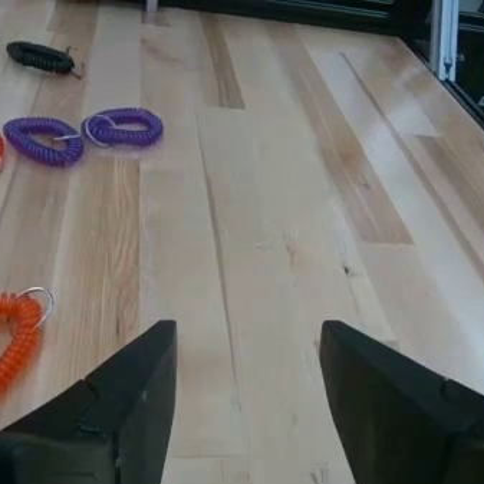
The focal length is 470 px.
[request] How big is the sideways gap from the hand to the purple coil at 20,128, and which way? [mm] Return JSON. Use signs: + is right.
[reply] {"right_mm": -141}
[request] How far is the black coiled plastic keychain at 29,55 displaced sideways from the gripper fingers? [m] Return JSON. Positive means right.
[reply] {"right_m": -0.164}
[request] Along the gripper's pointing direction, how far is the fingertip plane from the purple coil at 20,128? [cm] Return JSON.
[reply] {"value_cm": 23.4}
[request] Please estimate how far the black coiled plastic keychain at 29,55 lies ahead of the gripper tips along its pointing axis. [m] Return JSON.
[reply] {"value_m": 0.330}
